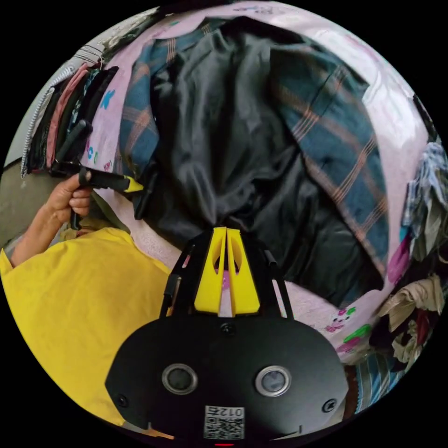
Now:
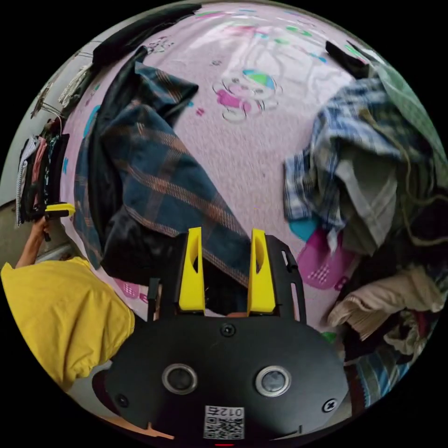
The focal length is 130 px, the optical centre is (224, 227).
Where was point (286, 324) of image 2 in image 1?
on the gripper
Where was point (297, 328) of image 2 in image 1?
on the gripper
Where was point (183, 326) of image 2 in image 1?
on the gripper
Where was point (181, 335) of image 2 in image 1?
on the gripper
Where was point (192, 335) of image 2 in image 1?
on the gripper
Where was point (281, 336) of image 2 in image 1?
on the gripper
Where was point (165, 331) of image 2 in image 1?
on the gripper
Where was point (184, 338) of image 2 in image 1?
on the gripper
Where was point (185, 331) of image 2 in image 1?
on the gripper
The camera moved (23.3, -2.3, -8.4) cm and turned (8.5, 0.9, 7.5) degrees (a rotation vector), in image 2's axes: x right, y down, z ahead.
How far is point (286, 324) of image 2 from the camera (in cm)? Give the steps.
Match in image 1: it moves with the camera, so can't triangulate
Depth by eye: about 4.4 cm
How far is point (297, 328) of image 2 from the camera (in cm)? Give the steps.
Match in image 1: it moves with the camera, so can't triangulate
Depth by eye: about 4.2 cm
